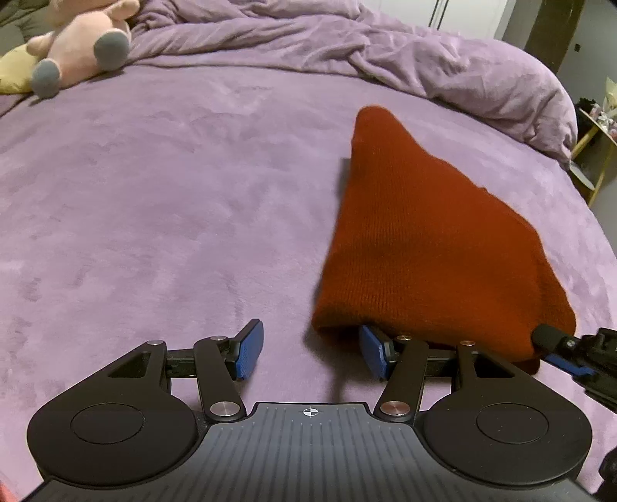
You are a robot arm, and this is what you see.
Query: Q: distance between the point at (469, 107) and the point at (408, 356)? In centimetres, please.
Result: approx. 68.4 cm
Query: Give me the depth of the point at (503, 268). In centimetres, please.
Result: approx. 17.6 cm
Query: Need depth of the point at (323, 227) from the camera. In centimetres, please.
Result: approx. 25.4 cm
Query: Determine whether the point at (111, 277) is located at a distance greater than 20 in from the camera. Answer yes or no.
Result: no
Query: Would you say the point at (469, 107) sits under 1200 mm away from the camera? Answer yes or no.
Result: yes
